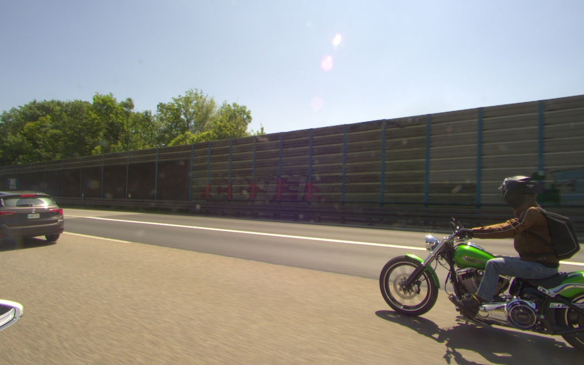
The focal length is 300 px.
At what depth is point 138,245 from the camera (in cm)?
839

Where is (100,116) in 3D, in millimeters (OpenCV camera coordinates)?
(-24924, -8217, 39525)

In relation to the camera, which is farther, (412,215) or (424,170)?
(424,170)

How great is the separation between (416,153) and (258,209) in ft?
28.2

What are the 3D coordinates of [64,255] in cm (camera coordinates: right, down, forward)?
(-531, 163, 702)

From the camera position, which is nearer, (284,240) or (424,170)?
(284,240)

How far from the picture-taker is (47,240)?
917 cm

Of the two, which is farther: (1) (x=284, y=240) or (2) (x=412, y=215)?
(2) (x=412, y=215)

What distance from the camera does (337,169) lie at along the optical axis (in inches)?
632

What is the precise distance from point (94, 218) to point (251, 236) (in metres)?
11.2

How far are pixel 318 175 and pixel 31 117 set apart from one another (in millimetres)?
53983

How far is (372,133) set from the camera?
15.2 metres

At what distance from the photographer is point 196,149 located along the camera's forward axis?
72.5 feet

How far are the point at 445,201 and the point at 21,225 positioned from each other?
570 inches

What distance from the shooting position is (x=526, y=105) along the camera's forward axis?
12.0m

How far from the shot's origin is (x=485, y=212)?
1148 centimetres

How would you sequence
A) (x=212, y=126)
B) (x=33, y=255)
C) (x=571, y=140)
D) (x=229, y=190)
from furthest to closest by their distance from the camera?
(x=212, y=126) → (x=229, y=190) → (x=571, y=140) → (x=33, y=255)

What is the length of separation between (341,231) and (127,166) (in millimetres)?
22054

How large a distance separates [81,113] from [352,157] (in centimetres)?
3663

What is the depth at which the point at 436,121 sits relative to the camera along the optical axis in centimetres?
1369

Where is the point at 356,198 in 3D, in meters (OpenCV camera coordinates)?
(3.31, 0.78, 15.43)

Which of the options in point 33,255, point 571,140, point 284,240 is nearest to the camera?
point 33,255

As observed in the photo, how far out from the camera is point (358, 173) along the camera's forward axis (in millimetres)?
15470
